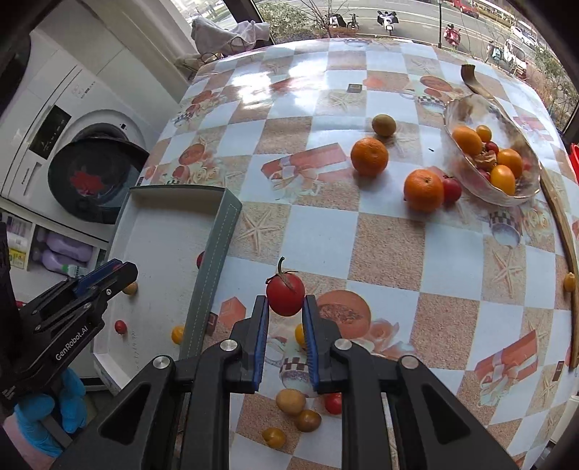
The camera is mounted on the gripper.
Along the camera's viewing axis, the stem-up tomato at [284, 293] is 0.114 meters out.
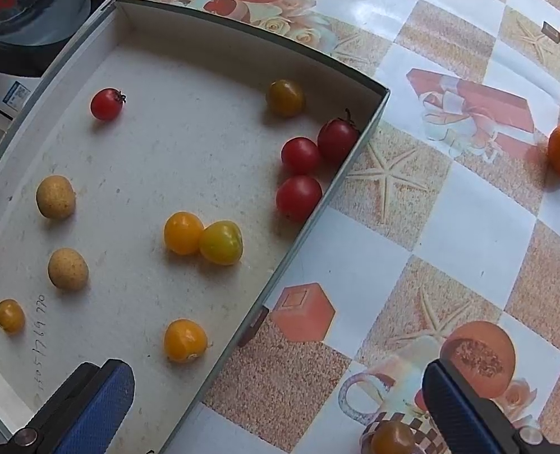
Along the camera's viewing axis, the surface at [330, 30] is 0.210 meters out.
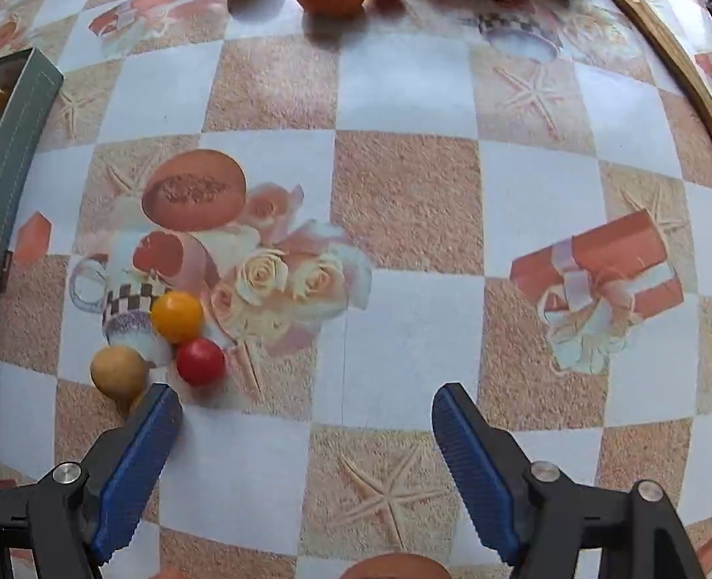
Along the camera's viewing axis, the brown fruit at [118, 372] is 0.142 meters out.
